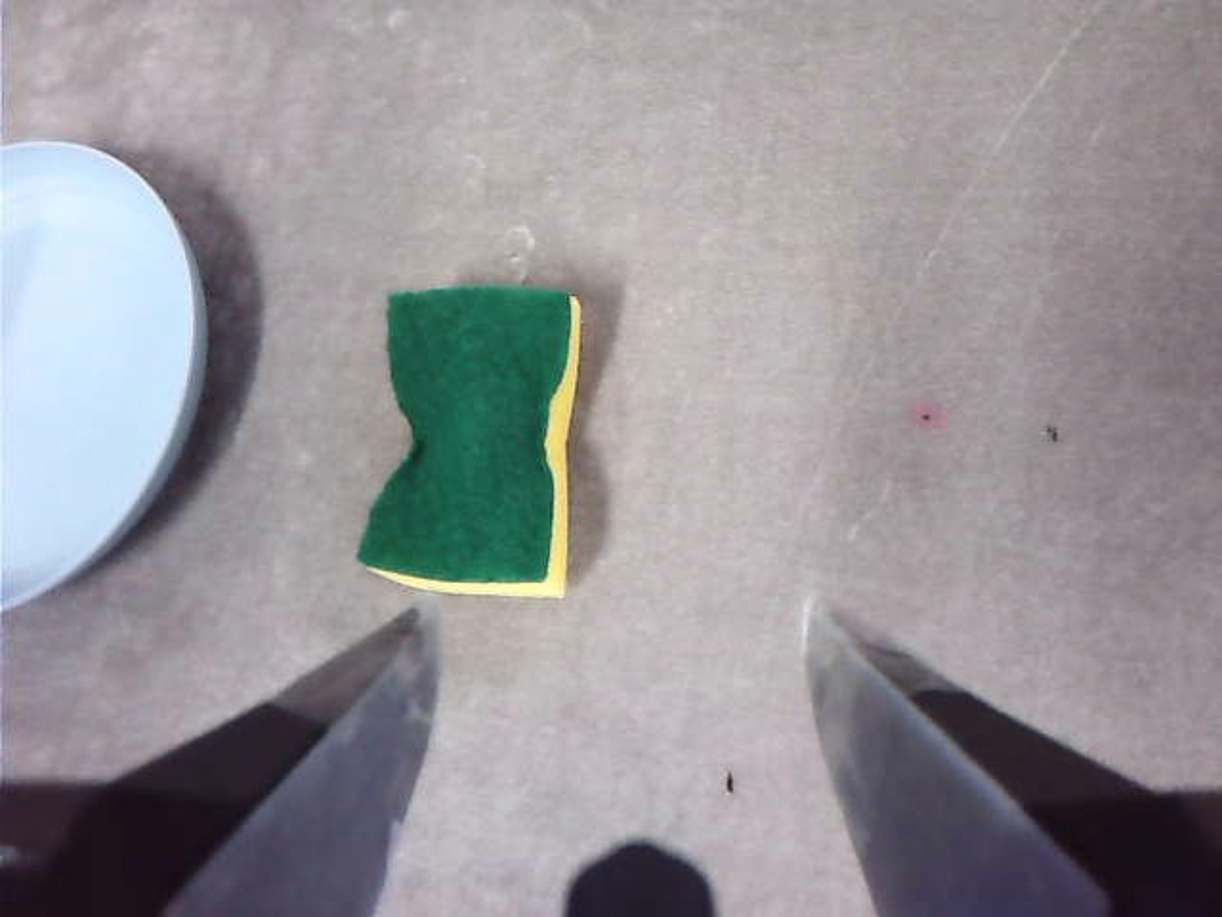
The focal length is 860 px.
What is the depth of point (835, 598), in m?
0.279
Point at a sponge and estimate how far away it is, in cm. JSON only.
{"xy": [468, 516], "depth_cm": 27.6}
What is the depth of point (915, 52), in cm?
31.0
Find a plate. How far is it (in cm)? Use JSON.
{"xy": [104, 329], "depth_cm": 36.4}
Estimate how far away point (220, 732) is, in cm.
8.9
